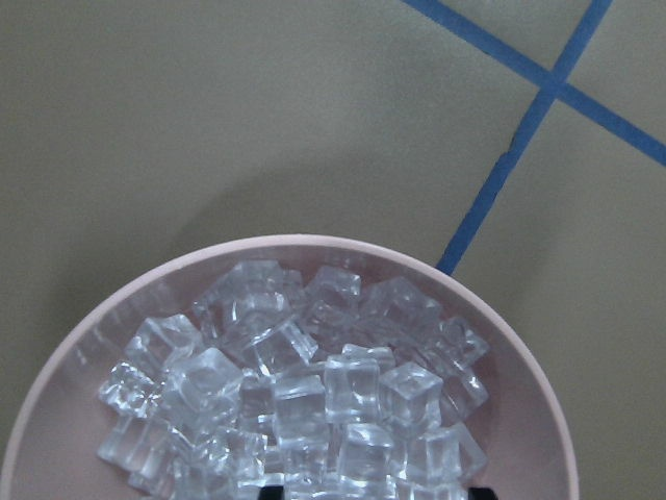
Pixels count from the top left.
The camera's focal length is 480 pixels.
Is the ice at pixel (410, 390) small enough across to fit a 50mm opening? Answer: yes
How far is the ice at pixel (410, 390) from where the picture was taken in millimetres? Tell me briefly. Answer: Maybe 199mm.
